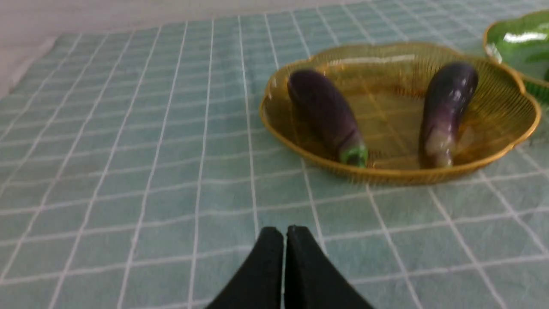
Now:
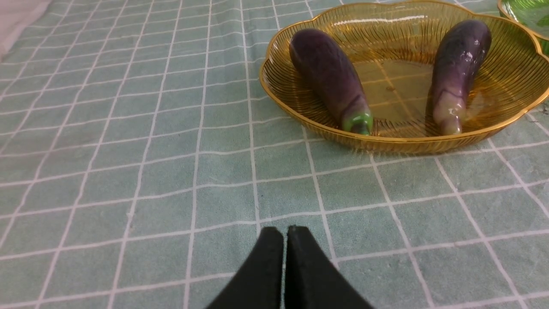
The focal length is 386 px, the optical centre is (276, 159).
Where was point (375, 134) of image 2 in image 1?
[370, 165]
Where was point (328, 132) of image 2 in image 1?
[325, 164]
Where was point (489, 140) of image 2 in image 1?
[479, 171]
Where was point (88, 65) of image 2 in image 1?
[93, 98]
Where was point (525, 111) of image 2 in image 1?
[512, 146]
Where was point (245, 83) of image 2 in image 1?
[245, 115]
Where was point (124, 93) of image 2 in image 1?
[128, 125]
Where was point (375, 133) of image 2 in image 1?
[370, 164]
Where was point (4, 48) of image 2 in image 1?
[11, 80]
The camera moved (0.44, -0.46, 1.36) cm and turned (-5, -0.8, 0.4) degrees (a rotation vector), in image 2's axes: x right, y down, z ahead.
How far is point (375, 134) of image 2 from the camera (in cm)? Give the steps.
Same point in image 1: (370, 165)
Lens distortion: small
With the camera's turn undone = (370, 165) rotated by (5, 0.8, -0.4) degrees = (376, 131)
Parallax in y = 131 - 134 = -3 px, too small to triangulate
Depth ~ 33.3 cm
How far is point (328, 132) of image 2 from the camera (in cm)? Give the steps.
Same point in image 1: (325, 164)
Lens distortion: small
With the camera's turn undone = (325, 164) rotated by (5, 0.8, -0.4) degrees = (331, 130)
Parallax in x = 331 - 328 = 3 px, too small to triangulate
Depth ~ 29.2 cm
